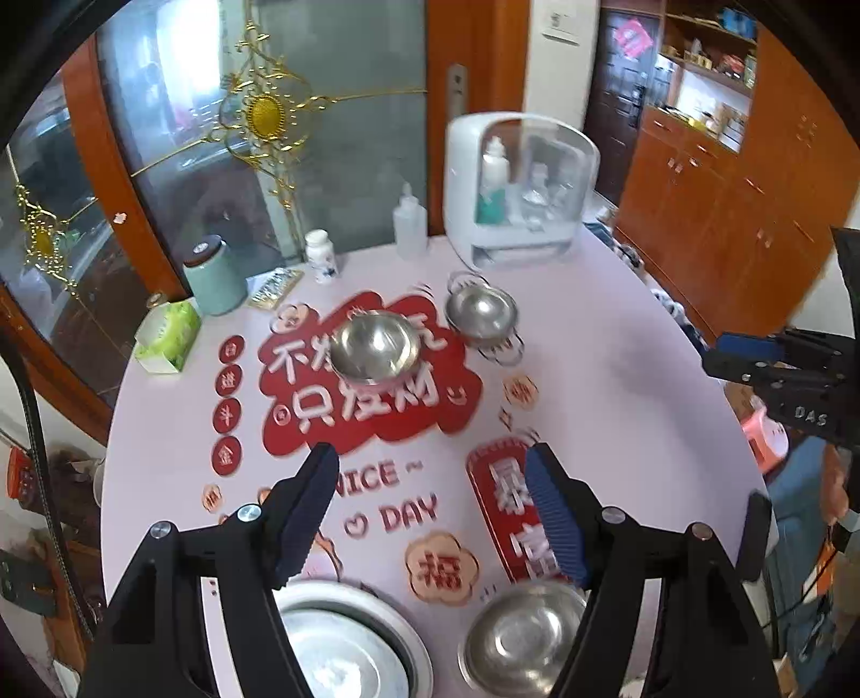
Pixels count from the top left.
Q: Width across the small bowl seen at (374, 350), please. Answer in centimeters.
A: The span of the small bowl seen at (374, 350) from edge to edge is 12.1 centimeters.
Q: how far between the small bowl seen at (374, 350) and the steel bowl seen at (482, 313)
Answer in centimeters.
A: The segment joining the small bowl seen at (374, 350) and the steel bowl seen at (482, 313) has a length of 17.3 centimeters.
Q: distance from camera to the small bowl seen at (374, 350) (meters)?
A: Looking through the camera, the small bowl seen at (374, 350) is about 0.458 meters away.
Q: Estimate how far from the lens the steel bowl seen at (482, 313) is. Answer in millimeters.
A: The distance between the lens and the steel bowl seen at (482, 313) is 500 millimeters.
